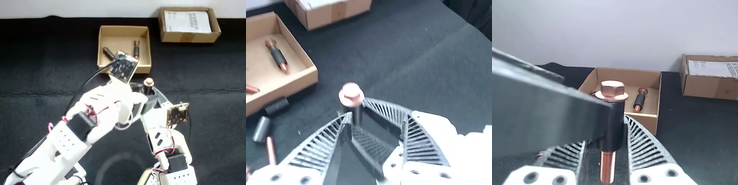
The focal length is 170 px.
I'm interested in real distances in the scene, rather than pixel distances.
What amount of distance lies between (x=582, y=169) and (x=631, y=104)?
0.286 m

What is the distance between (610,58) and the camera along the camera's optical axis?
1.665ft

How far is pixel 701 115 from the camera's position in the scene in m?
0.321

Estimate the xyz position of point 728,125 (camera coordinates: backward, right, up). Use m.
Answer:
(-0.295, 0.193, -0.058)

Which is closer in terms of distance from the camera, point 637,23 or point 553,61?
point 637,23

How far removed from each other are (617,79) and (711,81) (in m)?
0.201

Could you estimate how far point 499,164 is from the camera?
0.274 m

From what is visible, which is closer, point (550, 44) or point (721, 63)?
point (721, 63)

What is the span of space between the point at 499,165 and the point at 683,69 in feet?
1.304

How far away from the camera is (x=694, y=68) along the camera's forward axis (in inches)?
16.07

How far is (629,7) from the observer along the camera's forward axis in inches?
16.76

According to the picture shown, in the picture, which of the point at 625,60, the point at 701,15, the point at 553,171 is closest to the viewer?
the point at 553,171

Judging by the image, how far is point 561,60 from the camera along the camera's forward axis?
54.6cm

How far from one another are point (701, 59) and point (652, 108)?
21.1 cm

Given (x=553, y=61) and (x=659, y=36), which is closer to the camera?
(x=659, y=36)

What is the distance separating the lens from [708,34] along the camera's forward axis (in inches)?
16.67

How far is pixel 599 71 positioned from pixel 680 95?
19.6 centimetres

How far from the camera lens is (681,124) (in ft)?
1.009

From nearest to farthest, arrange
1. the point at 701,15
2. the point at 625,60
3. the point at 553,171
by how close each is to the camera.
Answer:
the point at 553,171 → the point at 701,15 → the point at 625,60

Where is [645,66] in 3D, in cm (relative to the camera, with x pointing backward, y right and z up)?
(-49.7, 9.1, 6.9)

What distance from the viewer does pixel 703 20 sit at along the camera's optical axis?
40.9 cm

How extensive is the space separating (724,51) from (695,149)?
0.296 m

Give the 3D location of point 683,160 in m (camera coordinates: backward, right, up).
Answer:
(-0.248, 0.097, -0.098)
